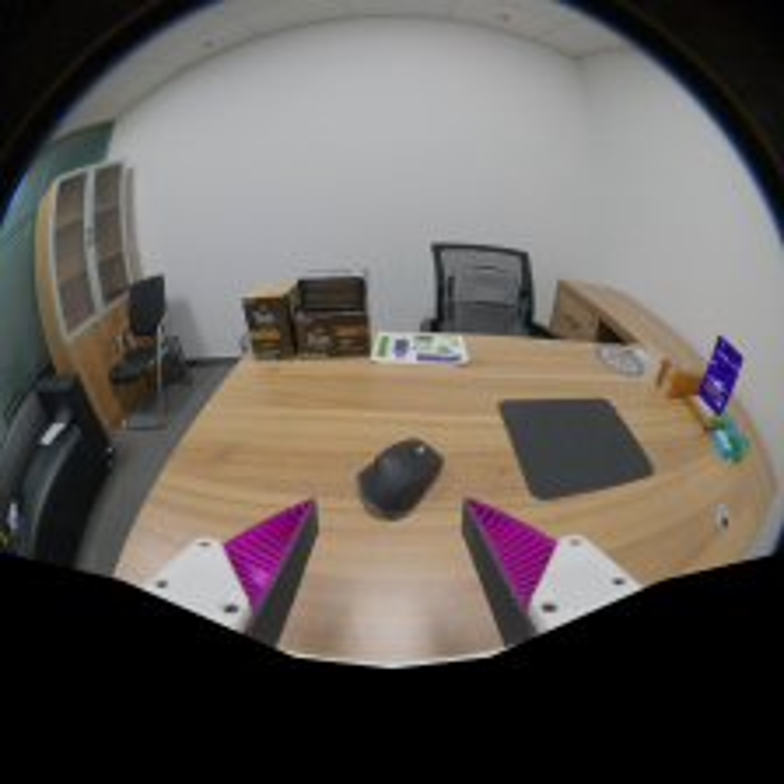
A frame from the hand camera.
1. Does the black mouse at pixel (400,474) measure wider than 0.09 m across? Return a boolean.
False
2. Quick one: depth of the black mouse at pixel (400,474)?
The black mouse at pixel (400,474) appears at a camera distance of 331 mm.
